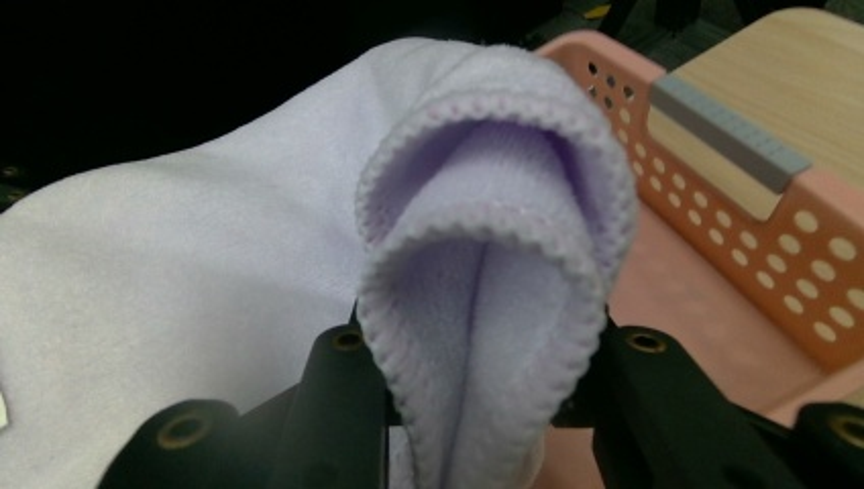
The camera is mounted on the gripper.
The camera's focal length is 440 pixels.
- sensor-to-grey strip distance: 8 inches
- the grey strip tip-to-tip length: 3 inches
